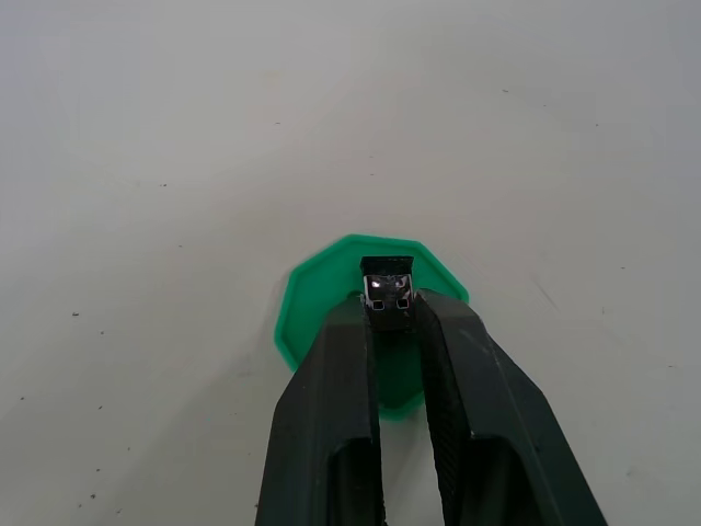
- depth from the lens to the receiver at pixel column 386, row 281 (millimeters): 110
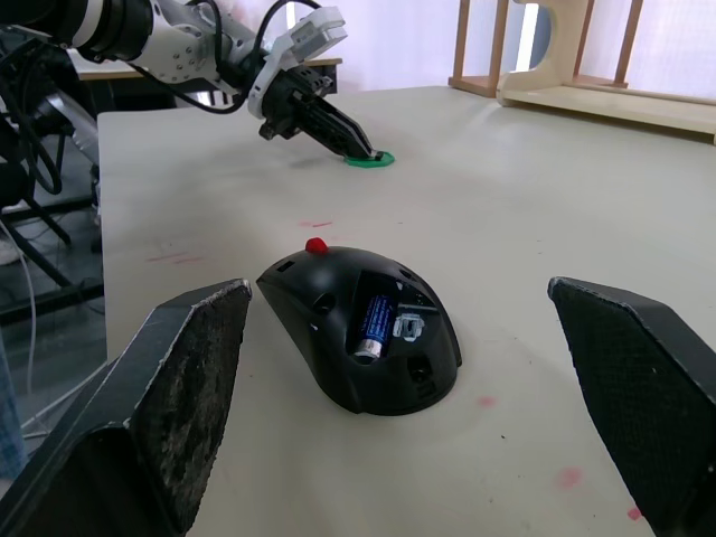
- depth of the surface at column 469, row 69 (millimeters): 845
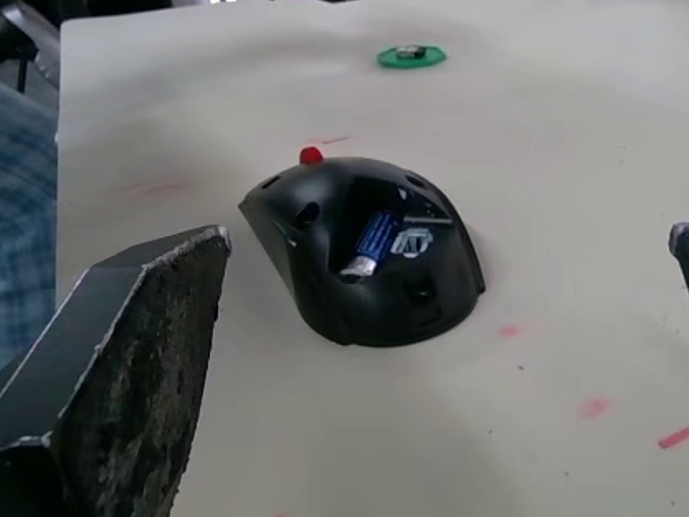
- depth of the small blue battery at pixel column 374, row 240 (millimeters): 205
